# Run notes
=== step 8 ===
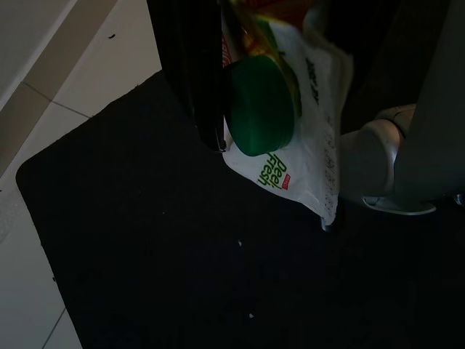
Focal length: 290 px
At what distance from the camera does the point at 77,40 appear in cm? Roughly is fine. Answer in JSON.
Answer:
{"answer_cm": 83}
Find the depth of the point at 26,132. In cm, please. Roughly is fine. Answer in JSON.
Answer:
{"answer_cm": 80}
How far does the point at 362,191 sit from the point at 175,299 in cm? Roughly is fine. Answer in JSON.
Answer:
{"answer_cm": 41}
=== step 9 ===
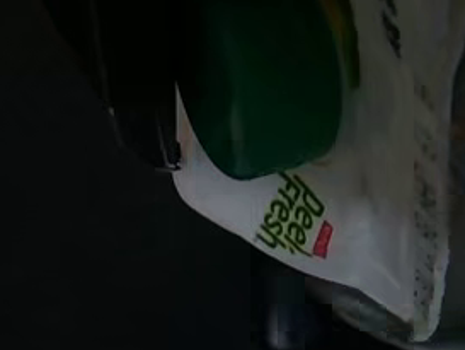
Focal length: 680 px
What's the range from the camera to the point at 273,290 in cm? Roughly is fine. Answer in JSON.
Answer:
{"answer_cm": 57}
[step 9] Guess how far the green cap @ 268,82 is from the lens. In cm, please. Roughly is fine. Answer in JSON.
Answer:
{"answer_cm": 8}
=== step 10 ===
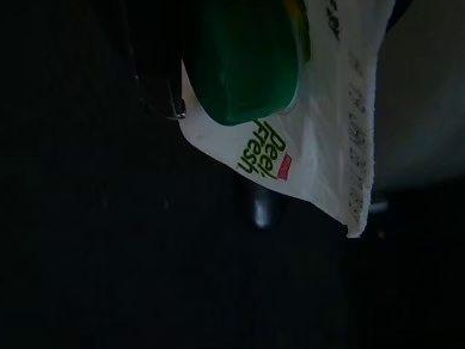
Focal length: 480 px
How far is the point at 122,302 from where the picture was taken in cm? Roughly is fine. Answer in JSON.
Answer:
{"answer_cm": 61}
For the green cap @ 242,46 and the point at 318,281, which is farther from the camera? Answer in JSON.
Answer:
{"answer": "point at 318,281"}
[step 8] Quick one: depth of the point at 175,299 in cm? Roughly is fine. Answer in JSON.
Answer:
{"answer_cm": 56}
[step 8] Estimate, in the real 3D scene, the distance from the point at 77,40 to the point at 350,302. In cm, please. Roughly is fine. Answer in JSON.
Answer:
{"answer_cm": 95}
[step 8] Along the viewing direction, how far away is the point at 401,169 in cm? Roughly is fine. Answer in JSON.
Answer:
{"answer_cm": 26}
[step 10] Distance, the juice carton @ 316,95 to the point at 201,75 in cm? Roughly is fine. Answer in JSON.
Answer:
{"answer_cm": 2}
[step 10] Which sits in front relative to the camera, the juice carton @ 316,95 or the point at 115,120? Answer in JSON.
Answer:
{"answer": "juice carton @ 316,95"}
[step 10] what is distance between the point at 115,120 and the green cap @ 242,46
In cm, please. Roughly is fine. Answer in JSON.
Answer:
{"answer_cm": 58}
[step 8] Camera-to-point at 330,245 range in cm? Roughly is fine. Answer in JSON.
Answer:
{"answer_cm": 53}
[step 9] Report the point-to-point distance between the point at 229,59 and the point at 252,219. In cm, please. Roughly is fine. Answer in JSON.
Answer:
{"answer_cm": 5}
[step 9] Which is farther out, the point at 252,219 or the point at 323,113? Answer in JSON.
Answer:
{"answer": "point at 252,219"}
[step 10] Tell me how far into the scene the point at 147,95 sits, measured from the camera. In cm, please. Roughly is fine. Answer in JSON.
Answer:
{"answer_cm": 9}
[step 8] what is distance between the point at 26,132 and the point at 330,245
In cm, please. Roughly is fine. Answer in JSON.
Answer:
{"answer_cm": 84}
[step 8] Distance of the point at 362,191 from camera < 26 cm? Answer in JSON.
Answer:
{"answer": false}
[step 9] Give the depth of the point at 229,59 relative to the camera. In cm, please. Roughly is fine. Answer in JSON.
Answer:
{"answer_cm": 8}
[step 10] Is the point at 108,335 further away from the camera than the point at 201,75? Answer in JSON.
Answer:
{"answer": true}
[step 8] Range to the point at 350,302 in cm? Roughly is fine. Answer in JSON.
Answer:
{"answer_cm": 50}
